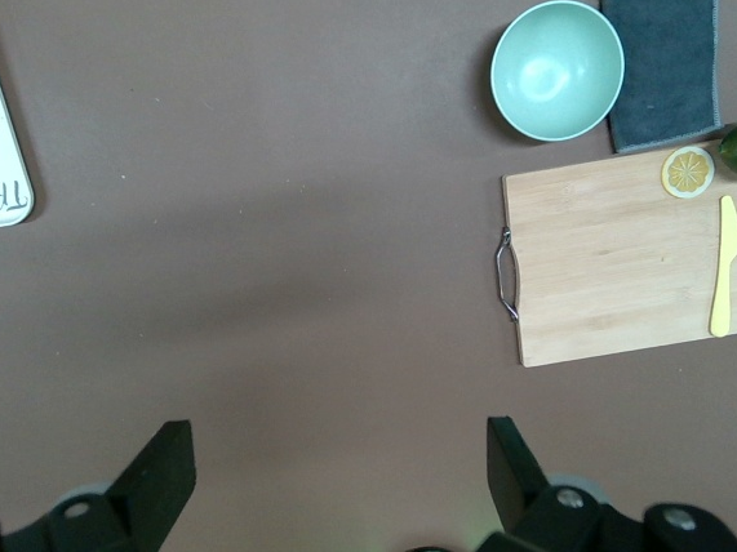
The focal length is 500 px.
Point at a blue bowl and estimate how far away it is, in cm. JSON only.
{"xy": [556, 74], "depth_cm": 53.4}
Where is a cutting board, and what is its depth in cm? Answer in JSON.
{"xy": [617, 256], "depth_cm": 57.9}
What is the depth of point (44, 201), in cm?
56.1
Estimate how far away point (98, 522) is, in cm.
9.9
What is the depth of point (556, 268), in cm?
58.2
